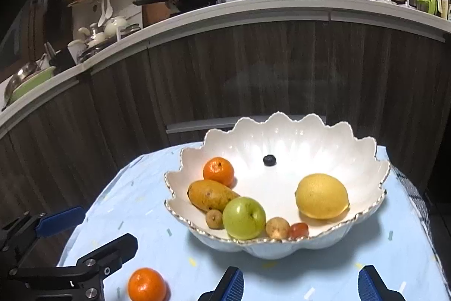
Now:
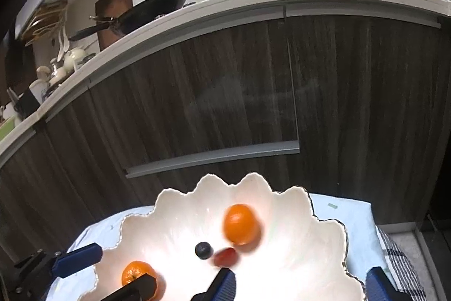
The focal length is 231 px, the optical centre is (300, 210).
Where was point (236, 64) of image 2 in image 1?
[286, 50]
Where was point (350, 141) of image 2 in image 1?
[367, 123]
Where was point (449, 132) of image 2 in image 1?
[446, 125]
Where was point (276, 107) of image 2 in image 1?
[313, 89]
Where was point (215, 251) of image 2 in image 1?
[278, 162]
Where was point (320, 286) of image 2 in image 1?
[358, 173]
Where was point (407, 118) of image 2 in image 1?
[413, 111]
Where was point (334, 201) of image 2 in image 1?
hidden
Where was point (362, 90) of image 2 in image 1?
[380, 84]
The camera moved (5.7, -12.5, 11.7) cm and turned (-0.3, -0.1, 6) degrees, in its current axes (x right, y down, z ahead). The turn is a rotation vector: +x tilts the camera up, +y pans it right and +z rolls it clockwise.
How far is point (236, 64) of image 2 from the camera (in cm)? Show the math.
Same point in image 1: (286, 50)
Lens distortion: too large to triangulate
Estimated depth ≈ 41.7 cm
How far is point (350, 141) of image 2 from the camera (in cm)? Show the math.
Same point in image 1: (367, 123)
Lens distortion: too large to triangulate
Estimated depth ≈ 56.0 cm
